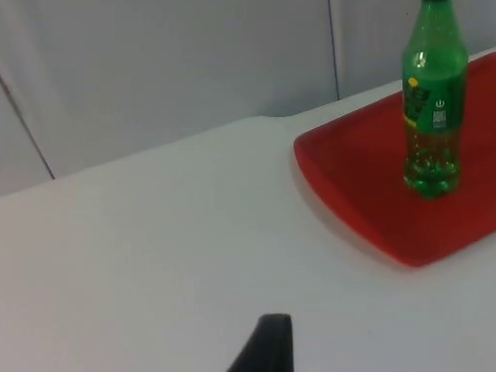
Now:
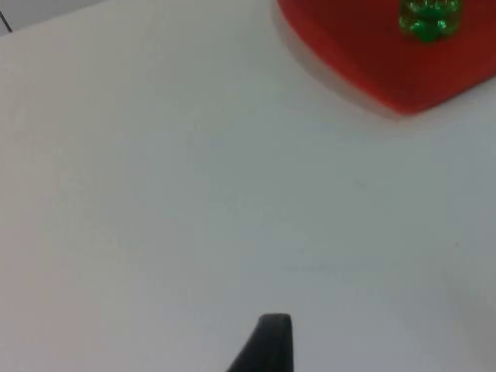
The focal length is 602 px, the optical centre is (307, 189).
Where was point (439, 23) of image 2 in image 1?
[440, 183]
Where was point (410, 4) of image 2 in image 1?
[414, 166]
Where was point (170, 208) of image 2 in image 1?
[194, 356]
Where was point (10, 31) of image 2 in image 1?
[53, 179]
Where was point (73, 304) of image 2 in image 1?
out of view
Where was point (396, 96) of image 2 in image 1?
[403, 251]
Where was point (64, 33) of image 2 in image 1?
[102, 183]
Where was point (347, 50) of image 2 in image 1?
[358, 206]
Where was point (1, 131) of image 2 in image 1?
[41, 276]
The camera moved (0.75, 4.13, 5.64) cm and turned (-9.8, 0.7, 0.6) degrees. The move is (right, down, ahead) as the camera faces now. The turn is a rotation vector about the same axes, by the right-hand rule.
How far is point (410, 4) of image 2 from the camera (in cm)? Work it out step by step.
In image 1: (414, 166)
Lens distortion: small
Corrected for the turn = (414, 166) rotated by (9.8, -0.7, -0.6) degrees = (408, 60)
Disparity in y = 60 − 4 = 56 px
Pixels from centre = 60 − 189 = -129 px
Depth = (focal length × move down − pixels from centre × move ahead) / disparity = (602 × 4.13 − (-129) × 5.64) / 56 = (2486.26 − (-727.56)) / 56 = 3213.82 / 56 = 57.4 cm
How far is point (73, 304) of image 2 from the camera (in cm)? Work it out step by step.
In image 1: out of view, so can't triangulate
Depth ≈ 46.2 cm
